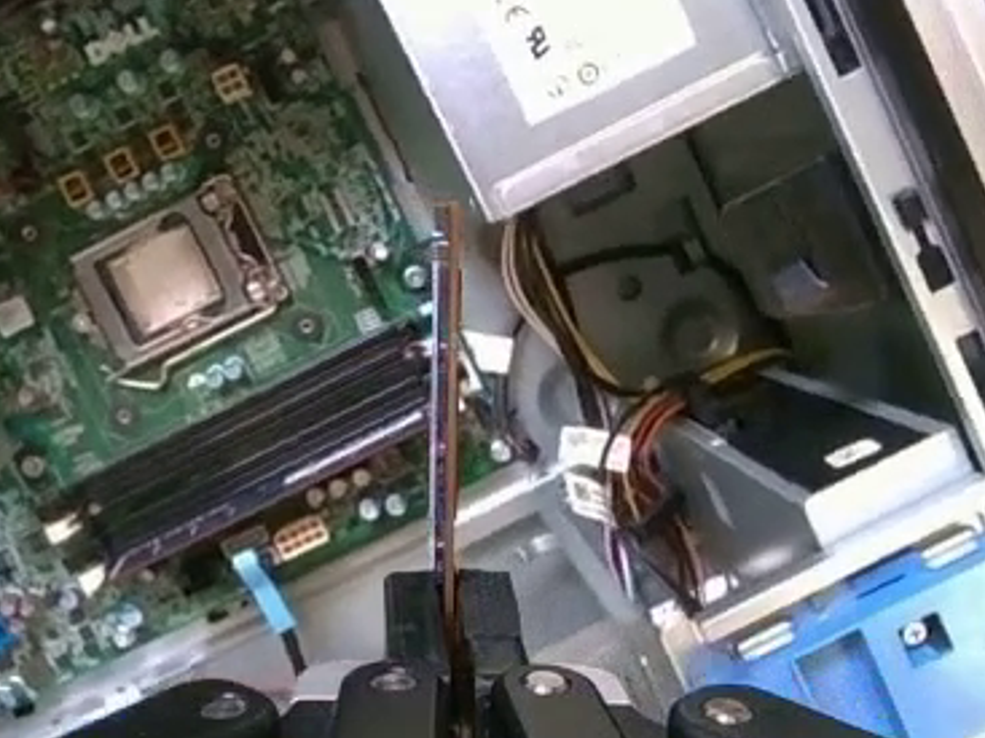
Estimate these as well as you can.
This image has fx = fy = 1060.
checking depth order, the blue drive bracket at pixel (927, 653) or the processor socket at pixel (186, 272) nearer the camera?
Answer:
blue drive bracket
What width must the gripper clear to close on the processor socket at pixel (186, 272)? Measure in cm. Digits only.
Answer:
6.8
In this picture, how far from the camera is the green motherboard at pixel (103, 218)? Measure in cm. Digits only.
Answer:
38.5
